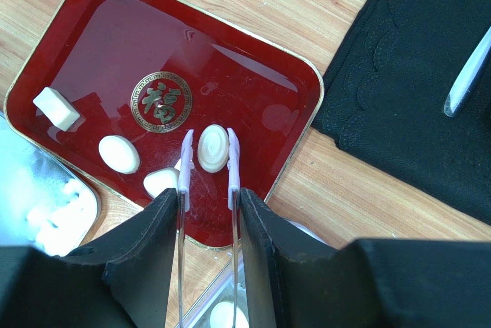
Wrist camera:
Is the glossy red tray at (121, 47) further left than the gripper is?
Yes.
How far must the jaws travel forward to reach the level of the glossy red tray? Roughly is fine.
About 17 centimetres.
